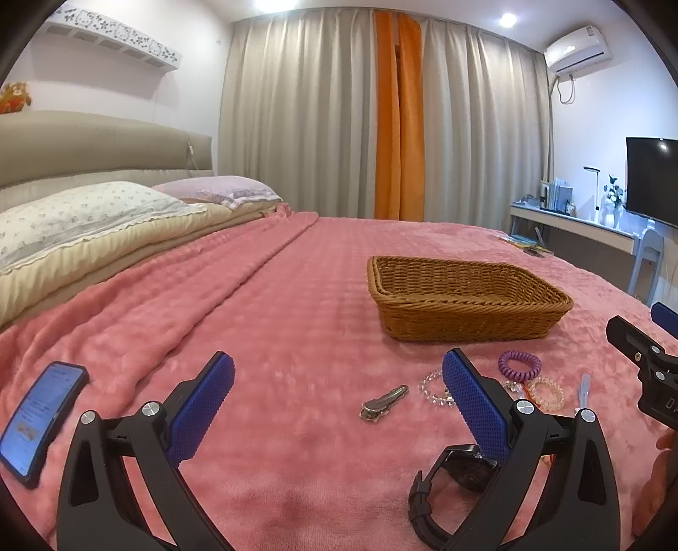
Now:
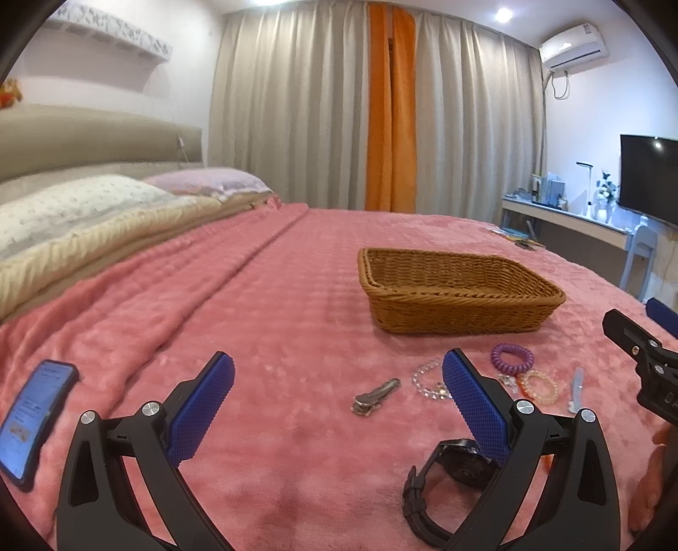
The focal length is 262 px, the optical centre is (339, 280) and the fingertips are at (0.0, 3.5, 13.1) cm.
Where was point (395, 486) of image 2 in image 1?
[401, 490]
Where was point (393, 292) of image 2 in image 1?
[402, 300]
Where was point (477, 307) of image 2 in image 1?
[485, 314]
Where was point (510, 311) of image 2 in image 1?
[518, 319]
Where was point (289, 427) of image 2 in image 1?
[297, 432]
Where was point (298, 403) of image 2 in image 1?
[307, 409]
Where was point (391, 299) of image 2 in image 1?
[400, 307]
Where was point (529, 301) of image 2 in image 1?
[537, 308]
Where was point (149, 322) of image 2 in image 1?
[160, 327]
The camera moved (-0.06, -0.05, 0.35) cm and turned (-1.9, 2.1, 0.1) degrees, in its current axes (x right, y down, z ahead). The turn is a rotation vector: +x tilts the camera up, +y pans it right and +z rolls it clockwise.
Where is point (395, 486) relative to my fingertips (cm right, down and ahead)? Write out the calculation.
In image 1: (401, 490)
Lens distortion: too large to triangulate
Depth ≈ 12.2 cm
Right of the camera ≈ 3.5 cm
Down from the camera ≈ 12.7 cm
Offset = (right, down, depth) − fingertips = (3.5, 12.7, 12.2) − (0.0, 3.5, 13.1) = (3.5, 9.2, -0.9) cm
Between the fingers? no
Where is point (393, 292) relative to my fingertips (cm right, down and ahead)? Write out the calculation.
In image 1: (402, 300)
Lens distortion: small
Without the rotation = (402, 300) rotated by (1.9, -2.1, -0.1) degrees = (392, 291)
Parallax in x = 392 − 393 = -1 px, too small to triangulate
Depth ≈ 25.5 cm
Right of the camera = (x − centre x) × depth ÷ focal length = (393 − 339) × 25.5 ÷ 262 = 5.3 cm
Down from the camera = (y − centre y) × depth ÷ focal length = (292 − 280) × 25.5 ÷ 262 = 1.2 cm
Offset = (right, down, depth) − fingertips = (5.3, 1.2, 25.5) − (0.0, 3.5, 13.1) = (5.3, -2.3, 12.4) cm
Between the fingers? no
